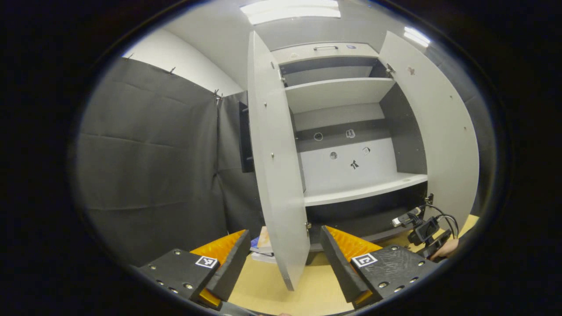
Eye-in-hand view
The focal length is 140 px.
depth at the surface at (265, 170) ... 18 cm
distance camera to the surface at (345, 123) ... 60 cm
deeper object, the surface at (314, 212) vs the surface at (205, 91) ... The surface at (205, 91)
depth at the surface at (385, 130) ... 56 cm
